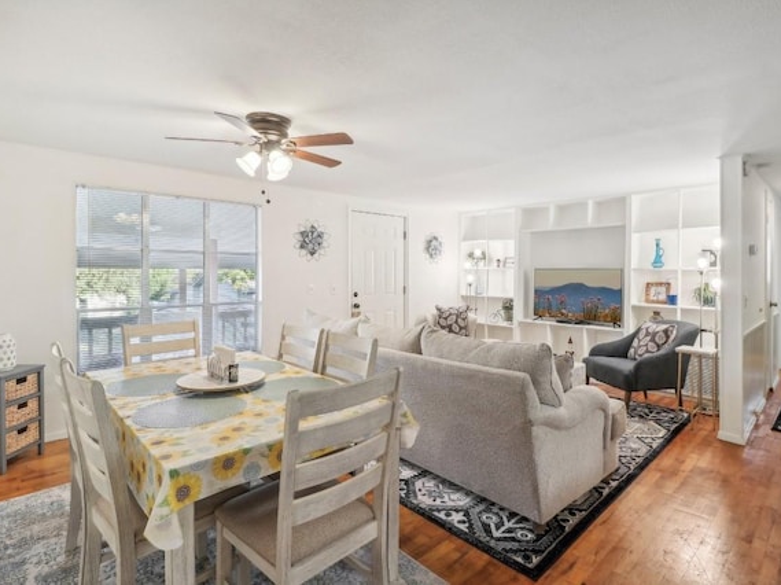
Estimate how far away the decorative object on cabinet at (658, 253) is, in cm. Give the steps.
Endpoints: (658, 237), (658, 268)
Actual size: about 34.8 cm
Size in the image = 268 - 237 = 31 px
Focal length: about 440 px
Depth = focal length * actual size / size in the image = 440 * 34.8 / 31 = 493.9 cm
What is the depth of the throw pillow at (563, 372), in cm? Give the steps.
Endpoints: (563, 353), (568, 390)
Actual size: about 21.4 cm
Size in the image = sqrt((568 - 563)^2 + (390 - 353)^2) = 37 px
Depth = focal length * actual size / size in the image = 440 * 21.4 / 37 = 254.5 cm
